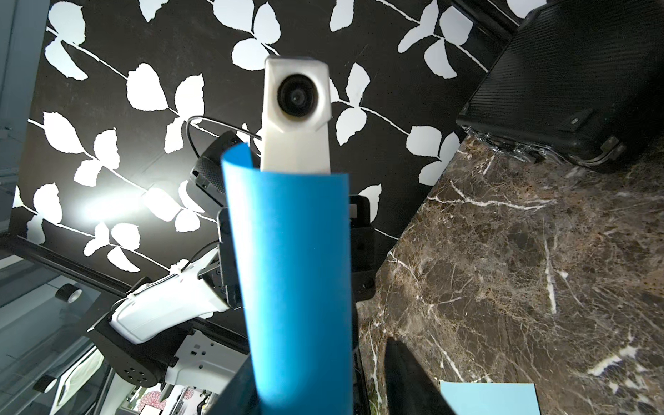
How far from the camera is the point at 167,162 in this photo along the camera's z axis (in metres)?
0.603

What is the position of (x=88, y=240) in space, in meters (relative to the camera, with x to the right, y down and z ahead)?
(-0.675, 0.086, 0.645)

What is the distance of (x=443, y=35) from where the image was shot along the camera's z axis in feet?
1.832

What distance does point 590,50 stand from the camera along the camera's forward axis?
0.973 feet

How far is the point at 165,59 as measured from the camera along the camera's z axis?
543 mm

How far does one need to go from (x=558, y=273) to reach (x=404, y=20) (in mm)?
542

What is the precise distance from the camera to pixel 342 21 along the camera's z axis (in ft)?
1.781

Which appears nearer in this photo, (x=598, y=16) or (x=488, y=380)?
(x=488, y=380)

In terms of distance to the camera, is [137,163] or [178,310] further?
[137,163]

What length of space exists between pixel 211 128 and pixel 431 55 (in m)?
0.549

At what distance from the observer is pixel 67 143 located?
0.576 meters

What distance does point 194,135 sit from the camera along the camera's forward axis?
59.1cm

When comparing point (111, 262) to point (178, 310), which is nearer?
point (178, 310)

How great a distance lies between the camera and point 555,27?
1.204 feet

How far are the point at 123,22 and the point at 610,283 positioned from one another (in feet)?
2.926

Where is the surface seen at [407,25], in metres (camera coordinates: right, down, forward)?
(0.169, -0.380, 0.550)
